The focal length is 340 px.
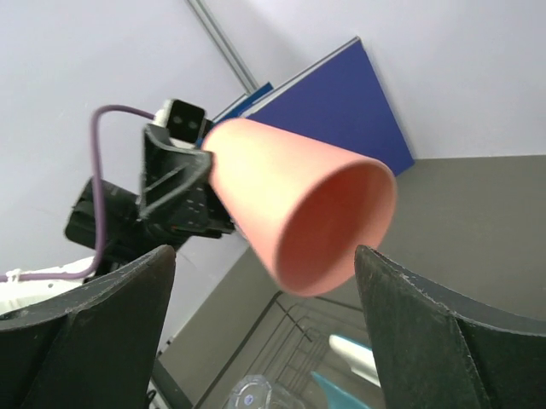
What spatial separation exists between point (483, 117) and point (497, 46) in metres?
0.135

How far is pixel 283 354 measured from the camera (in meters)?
0.593

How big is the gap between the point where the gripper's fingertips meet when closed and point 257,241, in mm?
28

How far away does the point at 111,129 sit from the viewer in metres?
0.765

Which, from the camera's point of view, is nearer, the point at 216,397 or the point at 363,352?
the point at 363,352

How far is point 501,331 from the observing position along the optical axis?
58 millimetres

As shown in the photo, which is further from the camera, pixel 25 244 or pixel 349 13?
pixel 25 244

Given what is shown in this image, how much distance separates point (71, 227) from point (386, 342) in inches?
13.02

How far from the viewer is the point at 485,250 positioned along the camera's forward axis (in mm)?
525

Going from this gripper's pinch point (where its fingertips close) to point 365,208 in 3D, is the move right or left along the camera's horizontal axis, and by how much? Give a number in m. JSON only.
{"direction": "right", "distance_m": 0.059}

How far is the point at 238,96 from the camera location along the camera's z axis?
0.945 meters

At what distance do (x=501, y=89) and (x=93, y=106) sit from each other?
0.808m

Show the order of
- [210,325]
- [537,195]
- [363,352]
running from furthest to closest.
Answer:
[210,325]
[537,195]
[363,352]

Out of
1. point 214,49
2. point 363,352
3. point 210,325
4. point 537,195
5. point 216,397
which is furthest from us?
point 214,49

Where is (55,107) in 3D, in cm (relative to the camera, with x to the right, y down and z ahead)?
(-45.9, -21.0, 69.7)

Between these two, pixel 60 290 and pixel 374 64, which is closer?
pixel 60 290

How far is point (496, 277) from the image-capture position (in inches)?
19.10

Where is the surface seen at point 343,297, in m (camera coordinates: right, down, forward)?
(0.129, 0.166, 0.611)

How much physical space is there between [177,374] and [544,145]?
2.739 feet

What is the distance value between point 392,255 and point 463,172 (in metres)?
0.235

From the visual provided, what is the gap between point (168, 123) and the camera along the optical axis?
35.2 centimetres

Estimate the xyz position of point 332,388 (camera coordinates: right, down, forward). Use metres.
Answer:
(0.052, 0.158, 0.289)

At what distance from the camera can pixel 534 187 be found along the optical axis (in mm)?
558

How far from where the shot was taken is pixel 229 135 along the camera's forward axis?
0.764 feet

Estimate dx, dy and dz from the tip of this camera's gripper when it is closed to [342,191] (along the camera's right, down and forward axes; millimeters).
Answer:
(46, -30, 57)

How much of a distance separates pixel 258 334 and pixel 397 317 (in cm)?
60.4

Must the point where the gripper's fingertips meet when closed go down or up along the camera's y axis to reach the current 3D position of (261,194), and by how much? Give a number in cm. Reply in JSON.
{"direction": "up", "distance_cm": 2.7}
